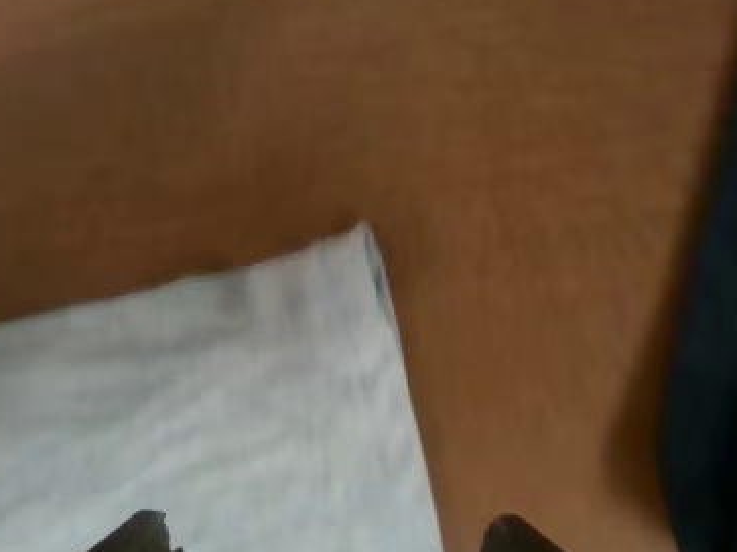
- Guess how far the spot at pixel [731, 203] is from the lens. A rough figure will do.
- Around 0.20 metres.
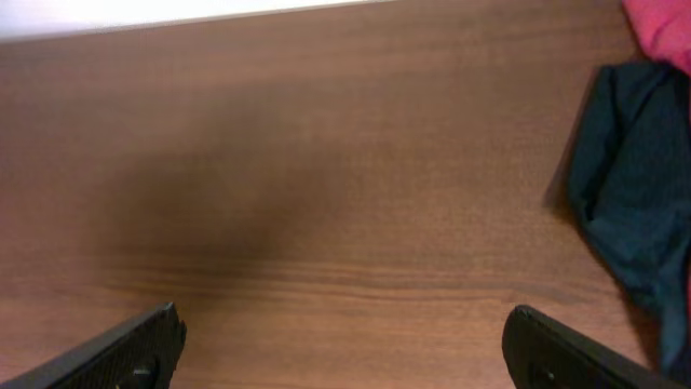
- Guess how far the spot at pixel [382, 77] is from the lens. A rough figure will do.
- Around 0.43 metres.
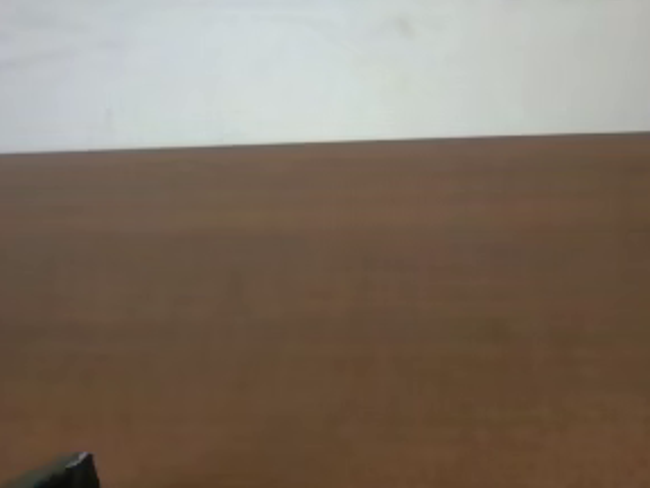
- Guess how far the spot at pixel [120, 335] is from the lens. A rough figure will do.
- Around 0.44 metres.
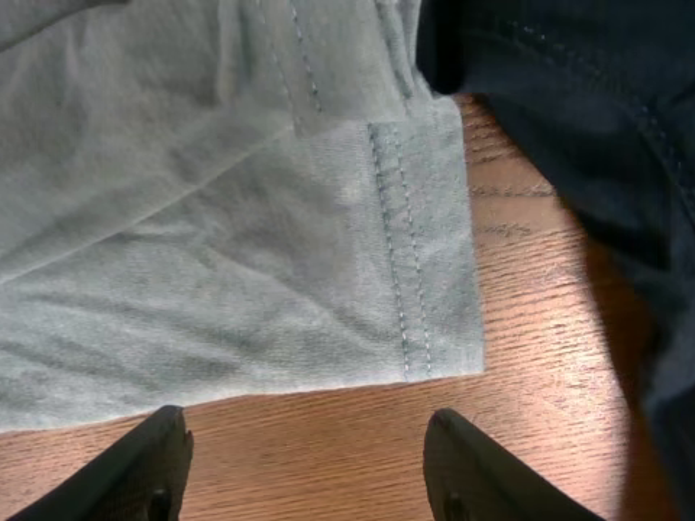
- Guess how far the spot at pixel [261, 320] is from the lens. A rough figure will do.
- Around 0.14 metres.
